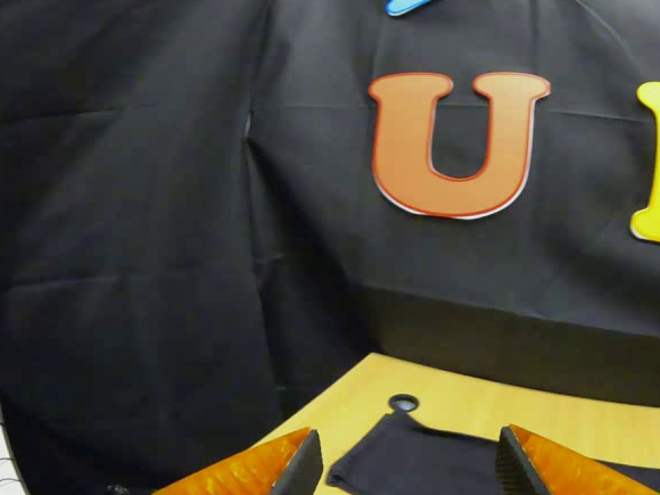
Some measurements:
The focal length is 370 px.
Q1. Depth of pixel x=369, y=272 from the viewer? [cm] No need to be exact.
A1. The depth is 65 centimetres.

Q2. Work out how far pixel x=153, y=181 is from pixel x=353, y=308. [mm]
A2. Looks like 497 millimetres.

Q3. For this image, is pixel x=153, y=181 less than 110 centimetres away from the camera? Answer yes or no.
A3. Yes.

